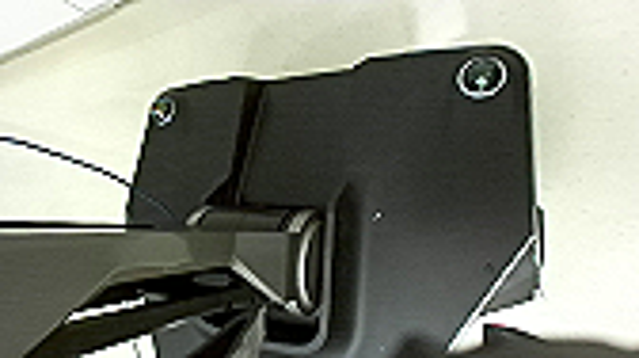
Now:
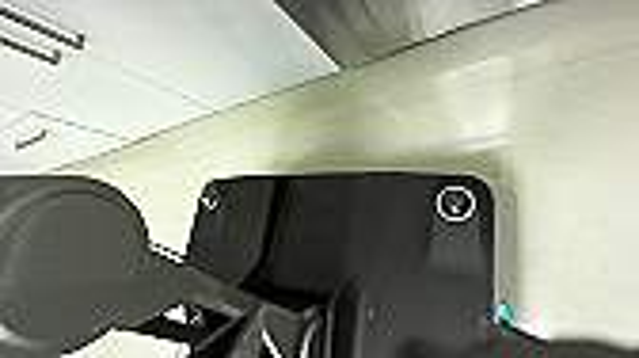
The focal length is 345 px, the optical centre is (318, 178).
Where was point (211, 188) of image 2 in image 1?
[165, 98]
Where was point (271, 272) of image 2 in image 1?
[246, 188]
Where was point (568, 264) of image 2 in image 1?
[576, 172]
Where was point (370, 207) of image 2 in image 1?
[373, 93]
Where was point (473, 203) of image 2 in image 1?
[504, 74]
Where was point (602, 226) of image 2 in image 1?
[612, 129]
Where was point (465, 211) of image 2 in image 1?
[495, 83]
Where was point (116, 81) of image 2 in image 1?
out of view
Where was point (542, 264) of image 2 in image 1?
[547, 175]
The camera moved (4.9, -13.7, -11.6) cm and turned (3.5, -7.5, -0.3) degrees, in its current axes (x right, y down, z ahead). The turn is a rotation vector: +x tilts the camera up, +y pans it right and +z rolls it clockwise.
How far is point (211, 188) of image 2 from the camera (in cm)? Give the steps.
Same point in image 1: (165, 98)
Lens distortion: small
With the camera's turn undone = (165, 98) rotated by (-3.5, 7.5, 0.3) degrees = (218, 122)
Parallax in y = 122 - 188 = -66 px
Pixels from centre = 122 - 178 = -56 px
Depth = (focal length * move down - pixels from centre * move ahead) / parallax = (345 * (-13.7) - (-56) * (-11.6)) / (-66) = (-4726.5 - 649.6) / (-66) = -5376.1 / (-66) = 81.5 cm
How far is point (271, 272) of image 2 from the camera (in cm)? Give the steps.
Same point in image 1: (246, 188)
Lens distortion: small
With the camera's turn undone = (246, 188) rotated by (-3.5, 7.5, 0.3) degrees = (292, 209)
Parallax in y = 209 - 272 = -63 px
Pixels from centre = 209 - 178 = 31 px
Depth = (focal length * move down - pixels from centre * move ahead) / parallax = (345 * (-13.7) - 31 * (-11.6)) / (-63) = (-4726.5 - (-359.6)) / (-63) = -4366.9 / (-63) = 69.3 cm
